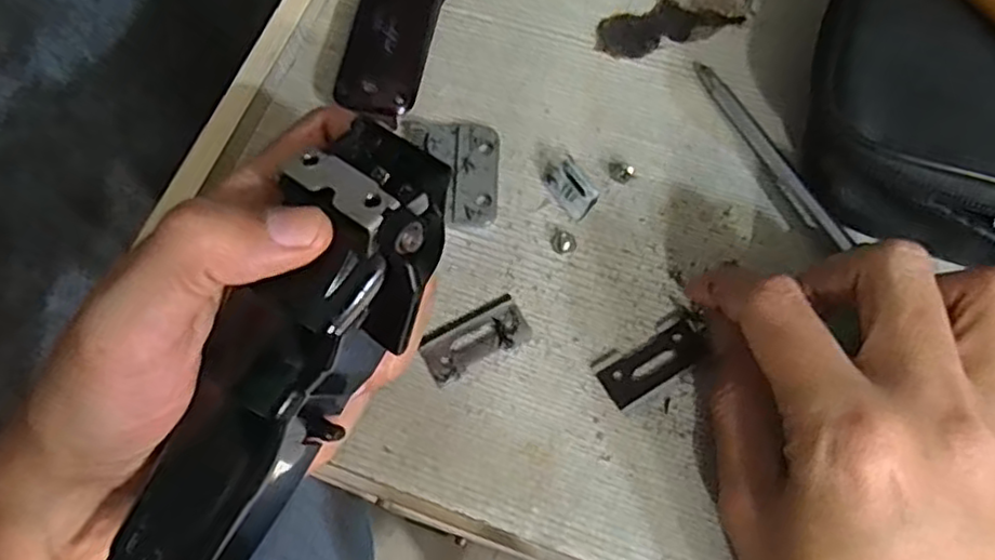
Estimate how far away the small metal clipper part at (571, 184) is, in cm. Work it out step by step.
Endpoints: (548, 164), (589, 211)
Real span ≈ 2.5 cm
Apparent span = sqrt((589 - 548)^2 + (211 - 164)^2) = 62 px
Focal length ≈ 710 px
Depth = focal length * real span / apparent span = 710 * 2.5 / 62 = 28.6 cm
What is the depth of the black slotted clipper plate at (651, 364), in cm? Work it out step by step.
Endpoints: (608, 397), (703, 322)
Real span ≈ 4.5 cm
Apparent span = sqrt((703 - 608)^2 + (397 - 322)^2) = 121 px
Depth = focal length * real span / apparent span = 710 * 4.5 / 121 = 26.4 cm
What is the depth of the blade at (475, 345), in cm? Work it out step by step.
Endpoints: (425, 365), (523, 314)
Real span ≈ 4.1 cm
Apparent span = sqrt((523 - 425)^2 + (365 - 314)^2) = 110 px
Depth = focal length * real span / apparent span = 710 * 4.1 / 110 = 26.5 cm
